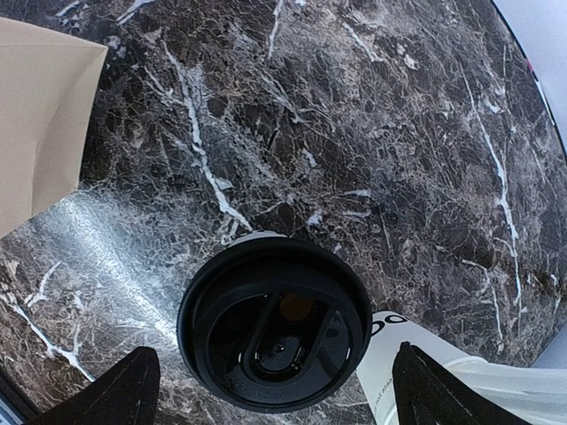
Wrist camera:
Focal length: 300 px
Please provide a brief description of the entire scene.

A round, glossy black object resembling a lid is seen from above on a dark, marbled surface, with black gripper fingers on either side of it. A plain beige object is partly visible at the left edge, and a white object with a dark printed marking is partly visible at the lower right.

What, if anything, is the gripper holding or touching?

The gripper does not appear to be holding or touching anything.

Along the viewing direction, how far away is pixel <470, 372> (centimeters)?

13.6 cm

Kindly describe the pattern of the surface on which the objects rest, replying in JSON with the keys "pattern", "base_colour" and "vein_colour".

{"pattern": "marbled", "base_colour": "dark grey-brown", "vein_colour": "white"}

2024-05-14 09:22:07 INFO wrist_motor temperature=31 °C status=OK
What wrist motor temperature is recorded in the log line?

The recorded wrist motor temperature is 31 °C.

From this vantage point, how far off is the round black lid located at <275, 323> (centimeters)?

11.4 cm

